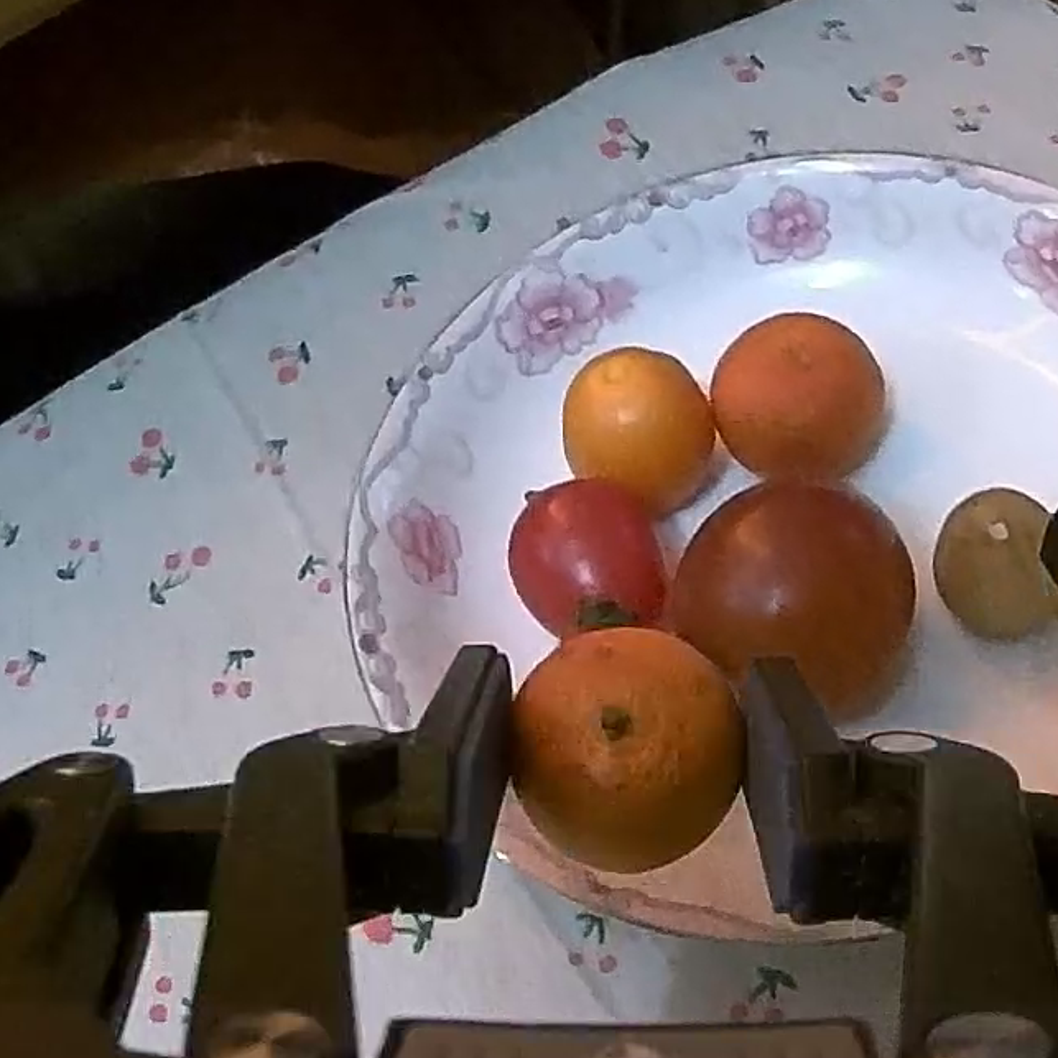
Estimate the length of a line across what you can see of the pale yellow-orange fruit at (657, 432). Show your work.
True span: about 3.4 cm
Edge pixels: (567, 389), (720, 462)
Span in the image = sqrt((720 - 567)^2 + (462 - 389)^2) = 170 px
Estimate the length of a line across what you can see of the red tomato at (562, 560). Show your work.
True span: about 2.8 cm
Edge pixels: (509, 568), (662, 546)
Span in the image = sqrt((662 - 509)^2 + (568 - 546)^2) = 155 px
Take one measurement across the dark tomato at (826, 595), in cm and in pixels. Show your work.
True span: about 4.1 cm
Edge pixels: (685, 551), (913, 622)
Span in the image = sqrt((913 - 685)^2 + (622 - 551)^2) = 239 px
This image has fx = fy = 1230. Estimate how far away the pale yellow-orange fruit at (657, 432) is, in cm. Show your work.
Distance = focal length * true span / span in the image = 1230 * 3.4 / 170 = 24.6 cm
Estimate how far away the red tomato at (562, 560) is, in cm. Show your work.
Distance = focal length * true span / span in the image = 1230 * 2.8 / 155 = 22.2 cm
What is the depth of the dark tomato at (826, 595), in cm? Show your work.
Distance = focal length * true span / span in the image = 1230 * 4.1 / 239 = 21.1 cm
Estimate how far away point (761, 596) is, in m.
0.198
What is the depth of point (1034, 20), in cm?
35.7
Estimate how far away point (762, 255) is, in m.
0.282
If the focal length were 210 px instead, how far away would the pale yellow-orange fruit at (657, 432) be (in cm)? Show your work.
Distance = focal length * true span / span in the image = 210 * 3.4 / 170 = 4.2 cm
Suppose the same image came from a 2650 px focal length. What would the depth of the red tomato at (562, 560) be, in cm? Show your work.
Distance = focal length * true span / span in the image = 2650 * 2.8 / 155 = 47.9 cm
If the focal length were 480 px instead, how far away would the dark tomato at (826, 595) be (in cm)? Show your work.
Distance = focal length * true span / span in the image = 480 * 4.1 / 239 = 8.2 cm
